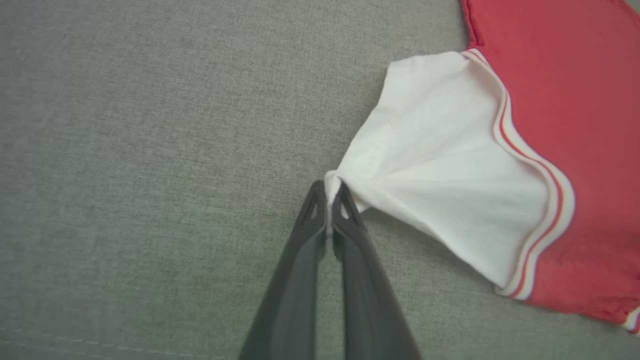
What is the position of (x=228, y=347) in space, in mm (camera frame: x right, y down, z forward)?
(-37, 72, 98)

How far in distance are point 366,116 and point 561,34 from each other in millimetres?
193

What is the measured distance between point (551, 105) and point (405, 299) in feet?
0.541

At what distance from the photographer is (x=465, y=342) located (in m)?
0.110

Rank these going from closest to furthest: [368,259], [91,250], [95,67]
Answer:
1. [368,259]
2. [91,250]
3. [95,67]

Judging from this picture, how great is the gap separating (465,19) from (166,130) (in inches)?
8.57

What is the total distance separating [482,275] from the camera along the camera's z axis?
125 millimetres

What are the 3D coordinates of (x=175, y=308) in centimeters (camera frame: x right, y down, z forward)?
(-5.9, 5.7, 9.8)

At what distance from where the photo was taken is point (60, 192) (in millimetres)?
103

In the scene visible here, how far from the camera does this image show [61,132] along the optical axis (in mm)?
110

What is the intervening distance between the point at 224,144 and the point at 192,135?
0.016m

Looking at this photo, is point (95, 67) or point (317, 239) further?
point (95, 67)

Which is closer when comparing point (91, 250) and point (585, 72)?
point (91, 250)

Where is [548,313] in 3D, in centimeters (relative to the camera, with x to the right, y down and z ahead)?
(12.4, 7.7, 12.4)

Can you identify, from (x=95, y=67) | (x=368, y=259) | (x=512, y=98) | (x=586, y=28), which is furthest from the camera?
(x=586, y=28)

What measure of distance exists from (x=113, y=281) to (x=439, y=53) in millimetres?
209

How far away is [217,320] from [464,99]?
175 mm

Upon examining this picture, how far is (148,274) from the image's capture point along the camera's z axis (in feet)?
0.328

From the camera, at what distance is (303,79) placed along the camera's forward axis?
5.42 inches

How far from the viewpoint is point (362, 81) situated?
14.3 cm

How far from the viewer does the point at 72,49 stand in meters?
0.125

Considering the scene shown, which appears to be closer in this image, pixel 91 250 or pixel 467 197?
pixel 91 250

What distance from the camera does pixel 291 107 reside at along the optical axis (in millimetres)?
131
